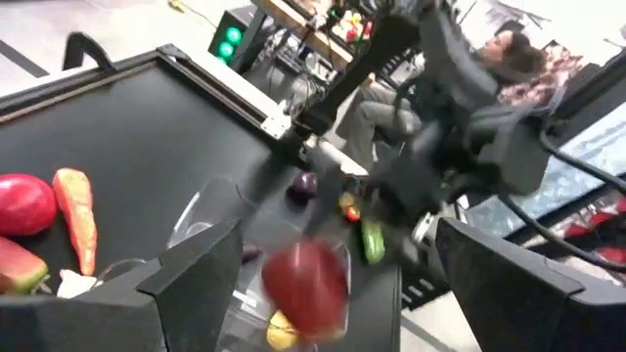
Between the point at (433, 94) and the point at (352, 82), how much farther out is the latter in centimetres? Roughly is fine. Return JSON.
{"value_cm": 30}
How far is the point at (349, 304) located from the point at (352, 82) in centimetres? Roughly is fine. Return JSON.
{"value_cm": 43}
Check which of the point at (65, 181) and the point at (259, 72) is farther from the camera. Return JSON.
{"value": "point at (259, 72)"}
